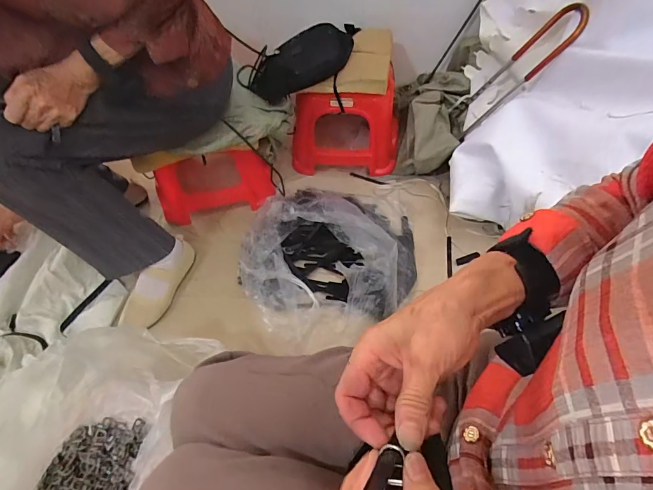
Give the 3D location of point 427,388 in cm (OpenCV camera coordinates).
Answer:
(6.4, 9.1, 24.4)

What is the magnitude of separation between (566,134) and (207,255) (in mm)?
921

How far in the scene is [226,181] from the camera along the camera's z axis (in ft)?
3.57

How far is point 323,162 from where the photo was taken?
3.761 feet

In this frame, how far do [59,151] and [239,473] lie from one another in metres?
0.63

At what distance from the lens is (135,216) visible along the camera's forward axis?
2.682 ft

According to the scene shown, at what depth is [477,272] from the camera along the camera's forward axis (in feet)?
0.93

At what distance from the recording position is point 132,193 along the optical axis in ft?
3.65

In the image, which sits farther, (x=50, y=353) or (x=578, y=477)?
(x=50, y=353)

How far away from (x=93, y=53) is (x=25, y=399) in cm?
51.9

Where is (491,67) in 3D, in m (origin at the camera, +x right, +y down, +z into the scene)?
(0.475, -0.513, 1.117)

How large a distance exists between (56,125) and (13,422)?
0.45 meters

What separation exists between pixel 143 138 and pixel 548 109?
919mm

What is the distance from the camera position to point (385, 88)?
1.00 m

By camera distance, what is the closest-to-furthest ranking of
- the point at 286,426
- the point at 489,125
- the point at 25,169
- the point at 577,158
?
the point at 286,426
the point at 25,169
the point at 577,158
the point at 489,125

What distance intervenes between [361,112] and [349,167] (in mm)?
170

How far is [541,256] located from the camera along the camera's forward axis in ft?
0.98

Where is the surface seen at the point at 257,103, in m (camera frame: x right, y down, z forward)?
(-0.167, -0.342, 0.935)

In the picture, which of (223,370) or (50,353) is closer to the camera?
(223,370)

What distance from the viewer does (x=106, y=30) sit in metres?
0.57

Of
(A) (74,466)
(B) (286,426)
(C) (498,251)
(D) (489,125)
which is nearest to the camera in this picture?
(C) (498,251)

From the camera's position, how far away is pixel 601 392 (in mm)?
189

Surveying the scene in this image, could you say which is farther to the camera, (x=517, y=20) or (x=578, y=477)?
(x=517, y=20)
